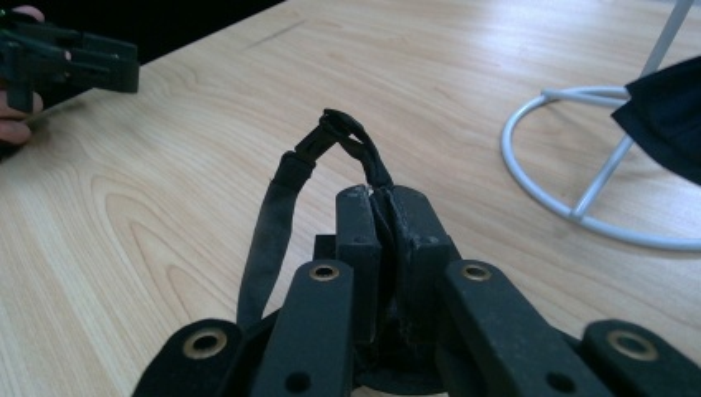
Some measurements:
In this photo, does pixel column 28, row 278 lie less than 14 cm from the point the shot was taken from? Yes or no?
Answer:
No
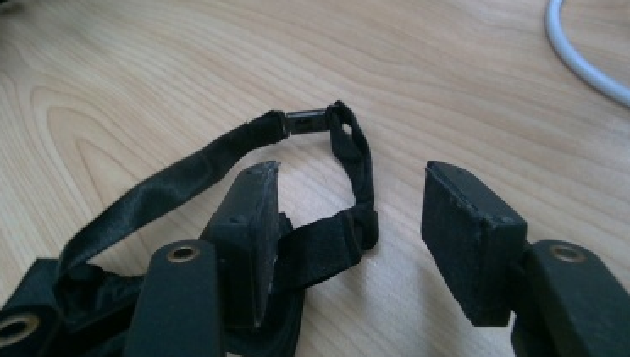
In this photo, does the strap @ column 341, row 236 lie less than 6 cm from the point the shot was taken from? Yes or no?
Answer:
No
